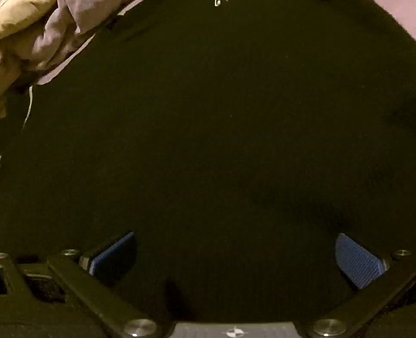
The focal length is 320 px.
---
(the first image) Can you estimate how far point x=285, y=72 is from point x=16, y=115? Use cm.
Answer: 56.8 centimeters
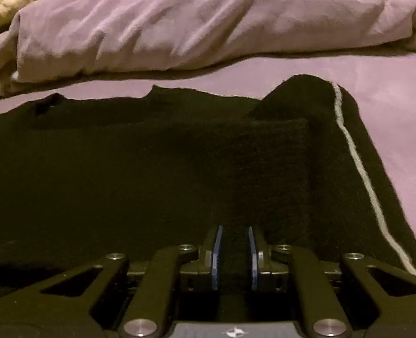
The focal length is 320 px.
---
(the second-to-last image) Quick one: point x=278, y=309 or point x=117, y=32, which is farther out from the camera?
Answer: point x=117, y=32
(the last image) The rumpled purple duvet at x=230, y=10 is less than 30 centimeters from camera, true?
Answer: nope
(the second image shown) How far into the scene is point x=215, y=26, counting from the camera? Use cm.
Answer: 39.0 centimeters
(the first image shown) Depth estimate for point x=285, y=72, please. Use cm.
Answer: 19.5 centimeters
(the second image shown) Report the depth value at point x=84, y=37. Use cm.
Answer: 40.1 centimeters
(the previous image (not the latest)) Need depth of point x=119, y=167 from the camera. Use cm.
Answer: 25.3 centimeters
